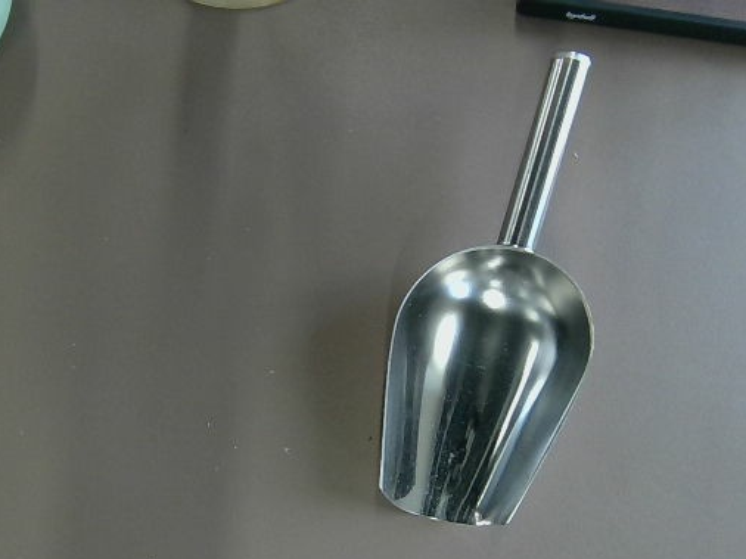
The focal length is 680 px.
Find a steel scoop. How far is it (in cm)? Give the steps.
Pixel: (491, 332)
Opposite edges: (441, 261), (588, 320)
Apparent span = √((588 − 441)² + (320 − 261)²) = 158 px
Actual span ≈ 7.7 cm
Distance = focal length × actual span / apparent span = 680 × 7.7 / 158 = 33.1 cm
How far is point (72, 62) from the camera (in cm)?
36.6
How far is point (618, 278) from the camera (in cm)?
37.3
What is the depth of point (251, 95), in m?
0.369
